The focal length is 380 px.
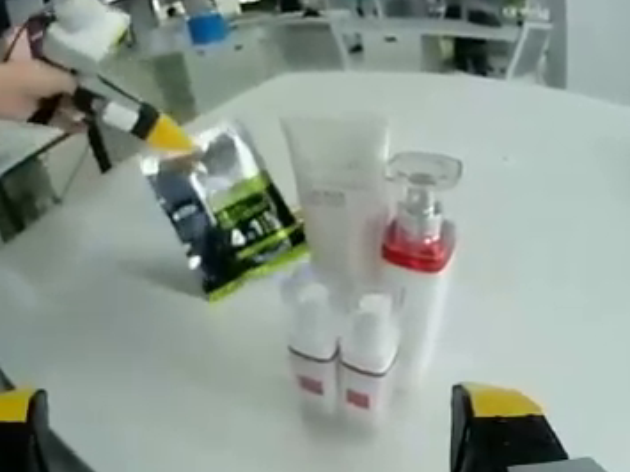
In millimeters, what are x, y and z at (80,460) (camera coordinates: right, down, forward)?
(-172, 179, 212)

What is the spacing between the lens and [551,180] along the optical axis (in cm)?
48.4

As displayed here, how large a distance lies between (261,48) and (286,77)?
1491mm

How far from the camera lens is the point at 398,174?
7.32 inches

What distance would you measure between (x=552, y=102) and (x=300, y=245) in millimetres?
831

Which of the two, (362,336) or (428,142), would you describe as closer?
(362,336)

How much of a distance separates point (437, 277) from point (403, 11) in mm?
4257

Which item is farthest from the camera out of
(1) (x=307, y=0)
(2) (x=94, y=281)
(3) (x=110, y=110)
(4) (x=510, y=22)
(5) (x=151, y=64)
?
(1) (x=307, y=0)

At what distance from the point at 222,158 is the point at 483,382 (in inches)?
12.66

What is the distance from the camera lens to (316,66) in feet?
6.692

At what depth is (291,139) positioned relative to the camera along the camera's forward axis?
0.680 feet

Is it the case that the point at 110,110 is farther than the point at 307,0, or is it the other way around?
the point at 307,0

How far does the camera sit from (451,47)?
289.4 centimetres

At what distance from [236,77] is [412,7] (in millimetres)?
2288

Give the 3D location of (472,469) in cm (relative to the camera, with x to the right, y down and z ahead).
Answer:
(3.9, 5.4, 7.0)

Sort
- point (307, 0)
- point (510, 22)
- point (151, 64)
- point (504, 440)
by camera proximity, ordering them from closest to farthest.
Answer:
point (504, 440) → point (510, 22) → point (151, 64) → point (307, 0)

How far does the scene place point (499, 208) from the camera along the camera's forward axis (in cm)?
43.8

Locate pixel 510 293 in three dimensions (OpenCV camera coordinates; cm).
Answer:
(18.9, 5.5, 32.4)

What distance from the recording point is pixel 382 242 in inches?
8.14

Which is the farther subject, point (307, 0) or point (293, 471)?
point (307, 0)

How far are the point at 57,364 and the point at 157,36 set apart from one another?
3562 millimetres

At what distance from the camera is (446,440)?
0.223 meters

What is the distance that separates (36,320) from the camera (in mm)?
341
